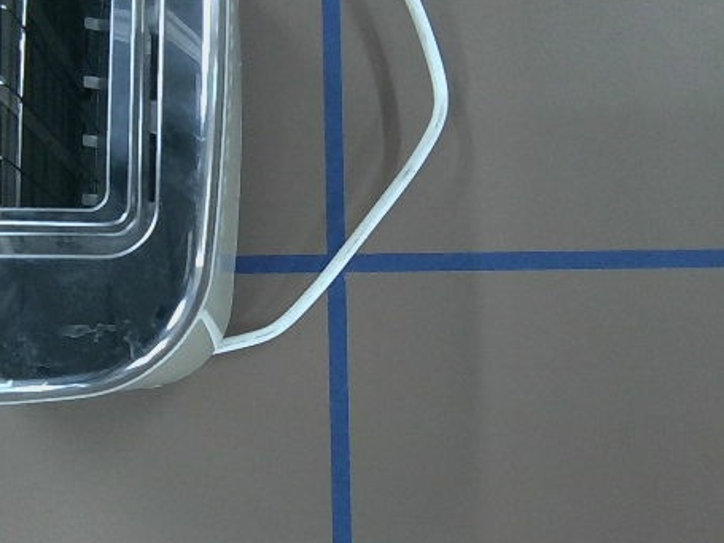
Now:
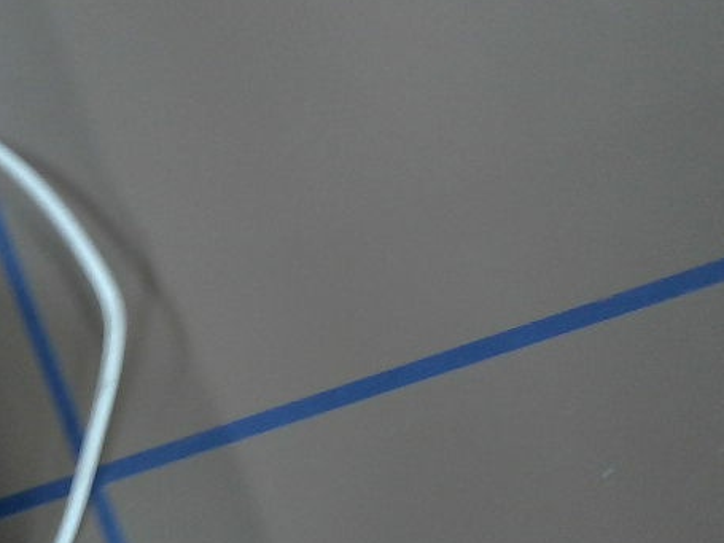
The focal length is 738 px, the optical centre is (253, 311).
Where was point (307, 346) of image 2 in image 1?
[574, 211]
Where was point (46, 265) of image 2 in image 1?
[364, 62]
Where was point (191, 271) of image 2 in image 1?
[494, 113]
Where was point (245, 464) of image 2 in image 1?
[485, 294]
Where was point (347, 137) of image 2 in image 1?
[665, 51]
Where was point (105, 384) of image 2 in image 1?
[402, 175]
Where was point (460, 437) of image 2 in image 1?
[679, 331]
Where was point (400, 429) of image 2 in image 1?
[630, 308]
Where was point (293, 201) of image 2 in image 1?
[602, 86]
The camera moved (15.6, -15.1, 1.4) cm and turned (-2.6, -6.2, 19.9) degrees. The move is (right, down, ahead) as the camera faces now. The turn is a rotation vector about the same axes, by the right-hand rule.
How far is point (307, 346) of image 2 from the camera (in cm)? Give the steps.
Same point in image 1: (574, 211)
Lens distortion: small
Without the rotation = (574, 211) rotated by (2.6, 6.2, -19.9) degrees = (613, 47)
Shift in x = 613 - 307 = 306 px
Pixels from centre = 613 - 253 = 360 px
Depth = (focal length · move right - pixels from centre · move ahead) / shift = (738 · 15.6 - 360 · 1.4) / 306 = (11512.8 - 504) / 306 = 11008.8 / 306 = 36.0 cm
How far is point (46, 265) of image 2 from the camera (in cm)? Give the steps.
Same point in image 1: (364, 62)
Lens distortion: small
Without the rotation = (364, 62) rotated by (2.6, 6.2, -19.9) degrees = (347, -17)
Shift in x = 347 - 46 = 301 px
Pixels from centre = 347 - 253 = 94 px
Depth = (focal length · move right - pixels from centre · move ahead) / shift = (738 · 15.6 - 94 · 1.4) / 301 = (11512.8 - 131.6) / 301 = 11381.2 / 301 = 37.8 cm
